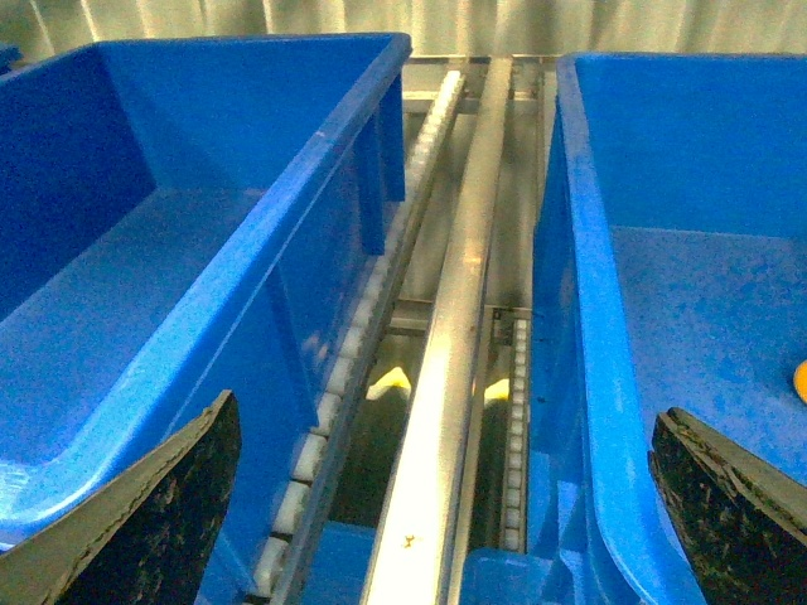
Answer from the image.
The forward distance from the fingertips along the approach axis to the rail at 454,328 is 0.246 m.
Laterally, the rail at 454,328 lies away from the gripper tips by 0.030 m right.
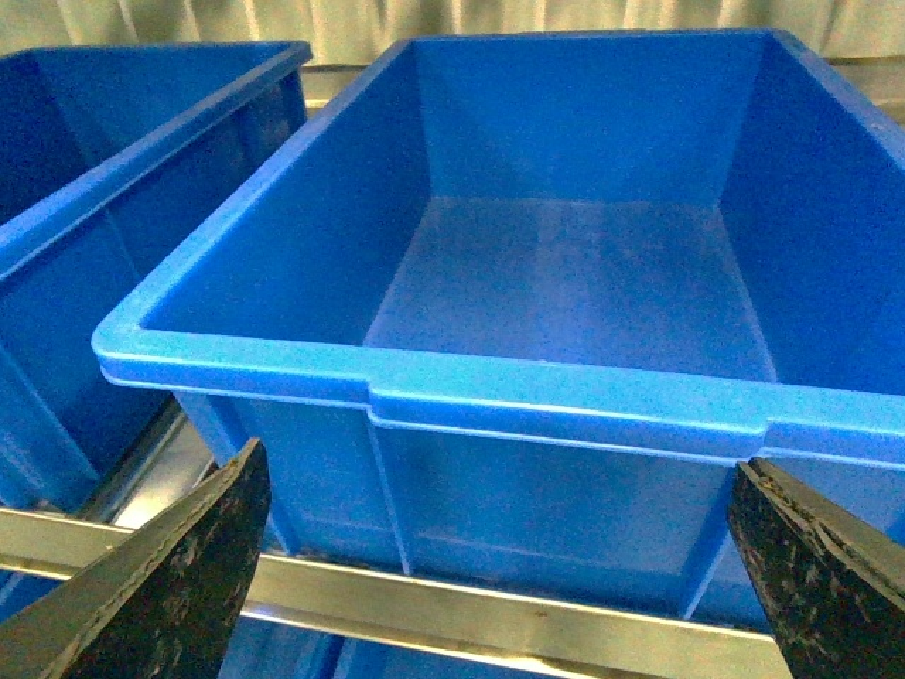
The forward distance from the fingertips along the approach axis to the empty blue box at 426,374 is 0.069 m.
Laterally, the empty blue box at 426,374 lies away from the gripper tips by 0.016 m left.
